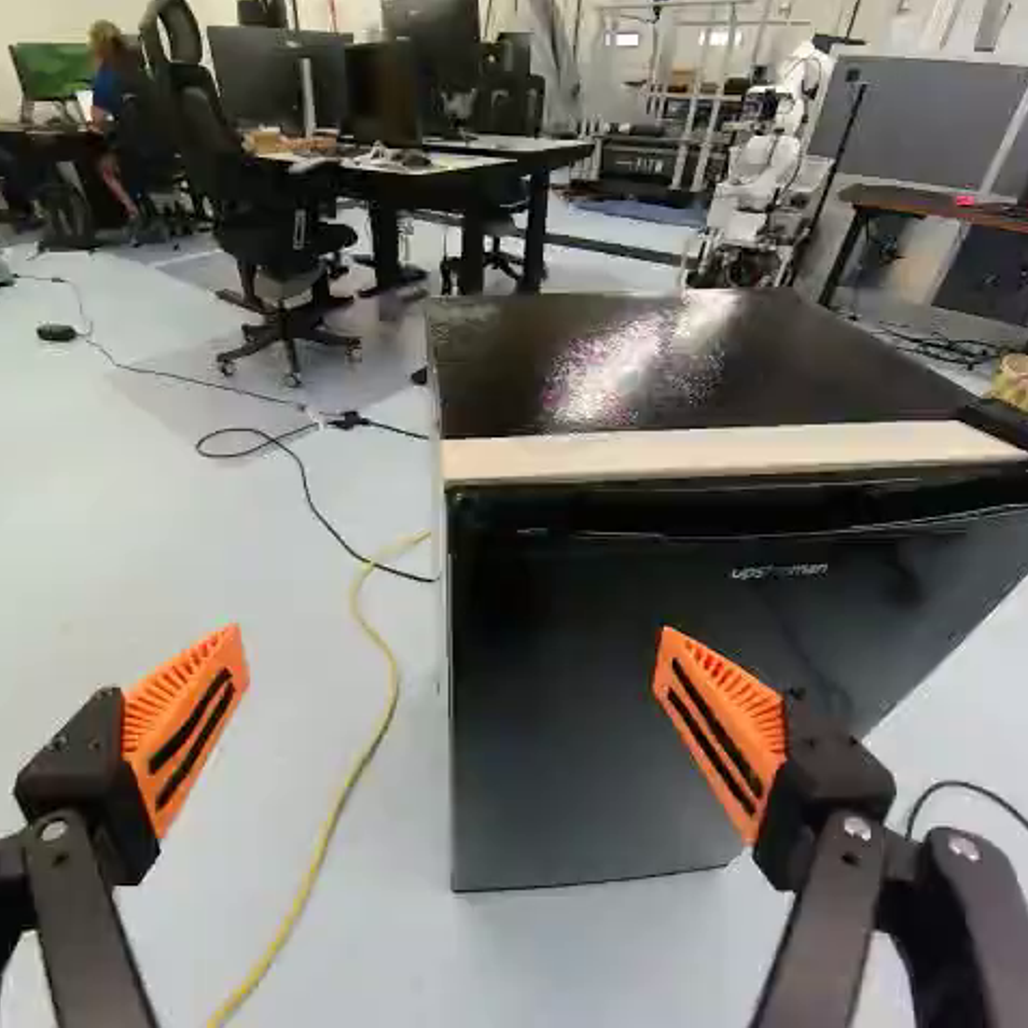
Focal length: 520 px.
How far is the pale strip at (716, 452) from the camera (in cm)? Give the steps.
Real size ≈ 41.6 cm
Edge pixels: (440, 463), (1004, 442)
Size in the image = √((1004 − 440)² + (463 − 442)²) = 564 px
Distance = focal length × real size / size in the image = 520 × 41.6 / 564 = 38.4 cm
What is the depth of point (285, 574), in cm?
134.2
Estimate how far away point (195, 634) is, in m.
1.19
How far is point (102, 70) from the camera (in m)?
2.76
